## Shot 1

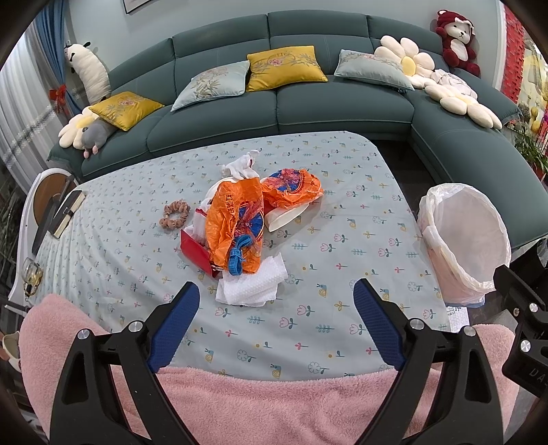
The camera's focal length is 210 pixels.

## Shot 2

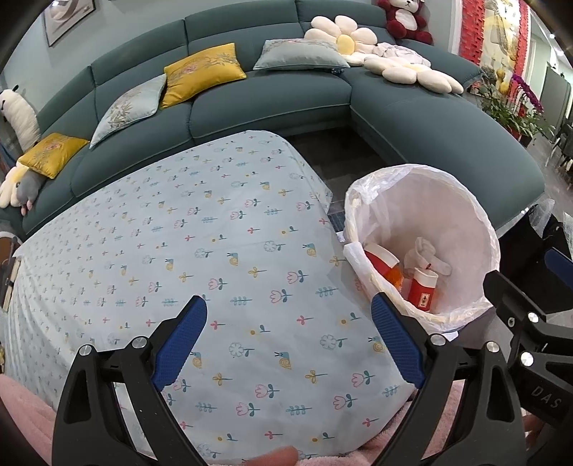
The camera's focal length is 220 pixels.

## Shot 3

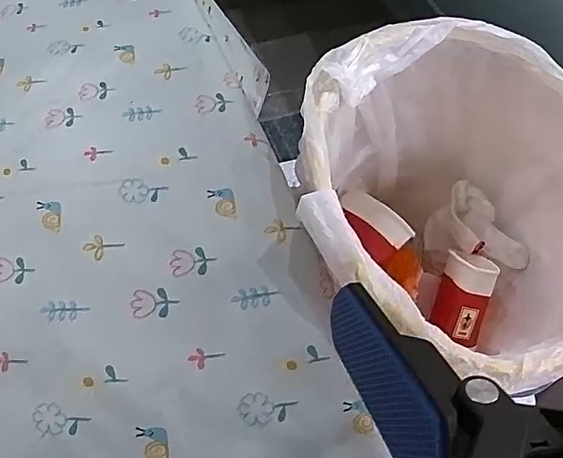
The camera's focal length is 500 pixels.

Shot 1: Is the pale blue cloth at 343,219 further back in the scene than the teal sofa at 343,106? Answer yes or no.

No

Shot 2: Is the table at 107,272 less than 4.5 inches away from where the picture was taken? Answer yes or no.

No

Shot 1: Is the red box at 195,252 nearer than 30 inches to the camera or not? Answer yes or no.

Yes

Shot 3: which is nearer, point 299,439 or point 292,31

The nearer one is point 299,439.

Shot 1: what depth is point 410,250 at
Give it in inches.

Its depth is about 11.9 inches.

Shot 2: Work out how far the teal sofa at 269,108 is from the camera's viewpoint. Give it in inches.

30.1 inches from the camera.

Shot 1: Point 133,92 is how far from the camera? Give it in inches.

Roughly 44.8 inches.

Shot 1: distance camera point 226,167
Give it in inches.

18.0 inches or so.

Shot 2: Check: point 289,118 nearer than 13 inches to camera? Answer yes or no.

No

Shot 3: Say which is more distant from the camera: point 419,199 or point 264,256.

I think point 419,199.

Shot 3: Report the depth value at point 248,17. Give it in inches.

The camera is 39.3 inches from point 248,17.

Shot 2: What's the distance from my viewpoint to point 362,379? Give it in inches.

The depth is 7.0 inches.

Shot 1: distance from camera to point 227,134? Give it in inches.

The depth is 35.6 inches.

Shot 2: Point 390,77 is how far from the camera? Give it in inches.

Point 390,77 sits about 26.7 inches away.

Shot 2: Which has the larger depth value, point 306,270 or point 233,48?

Point 233,48, I'd say.

